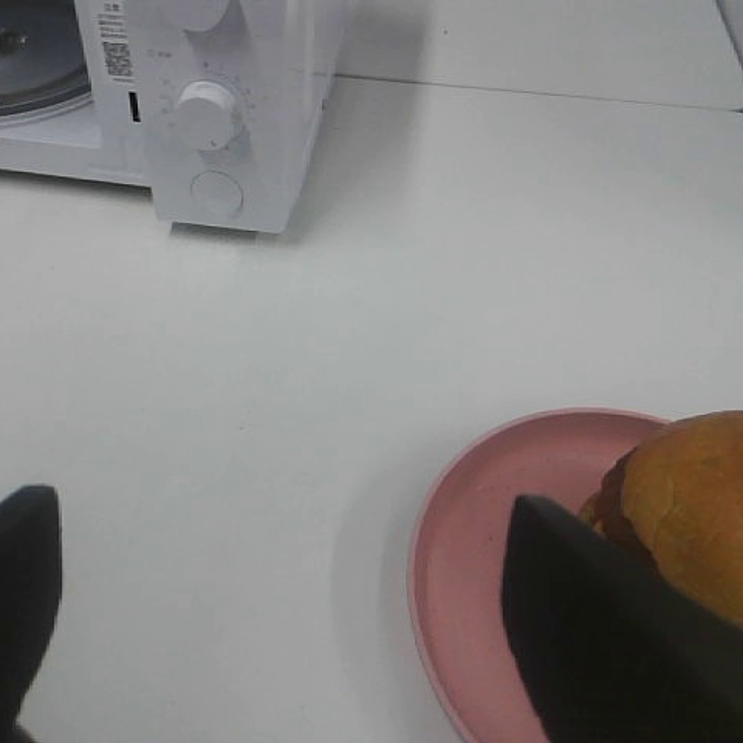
Q1. how far is the hand from the larger white power knob at <208, 109> at the finger tips
In centimetres, please.
A1. 37.9

Q2. Quick one: fingertip distance to the pink plate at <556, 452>? In centimetres, please.
A2. 31.4

Q3. How much approach distance remains between the fingertips and the burger? In centimetres, please.
A3. 13.4

Q4. Need the left-right offset of the burger wrt the fingertips. In centimetres, please. Count right as positive.
A4. 13.5

